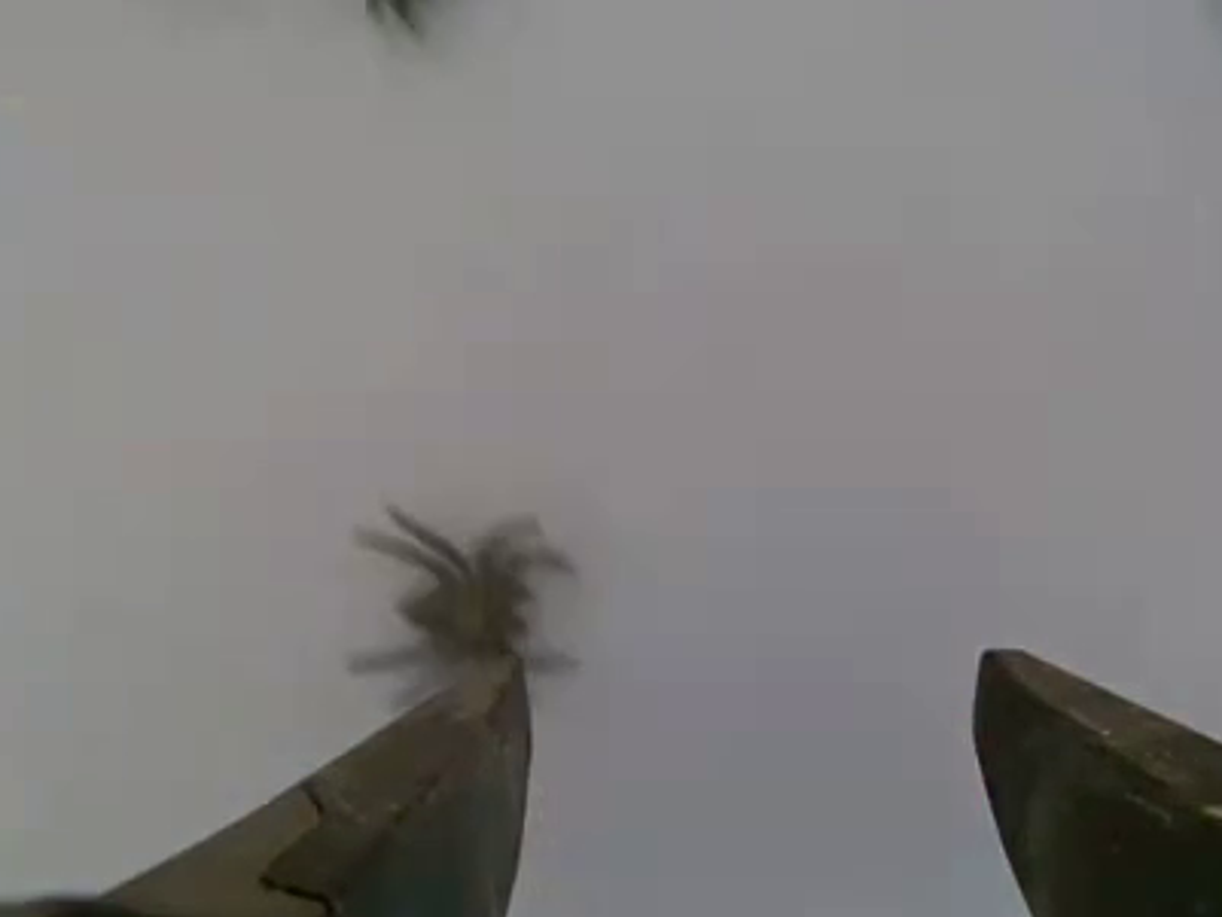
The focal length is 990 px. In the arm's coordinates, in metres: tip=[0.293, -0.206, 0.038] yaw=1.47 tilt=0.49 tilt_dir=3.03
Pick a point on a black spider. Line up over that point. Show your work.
Black spider: pixel (464, 589)
Where the gripper would land: (721, 704)
Gap right in the image: about -0.040 m
Gap up in the image: about 0.018 m
Image right, in the arm's axes = (cos(yaw), sin(yaw)) = (cos(1.47), sin(1.47)) = (0.101, 0.995)
Image up, in the arm's axes = (-sin(yaw), cos(yaw)) = (-0.995, 0.101)
Move = gap right * image right + gap up * image up = -0.040 * (0.101, 0.995) + 0.018 * (-0.995, 0.101) = (-0.022, -0.038) m
Goal = tip + move = (0.293, -0.206) + (-0.022, -0.038) = (0.271, -0.244) m
Distance to move = sqrt((-0.022)^2 + (-0.038)^2) = 0.044 m
Lined up before the move (within 0.02 m)? 0.044 >= 0.02, so no
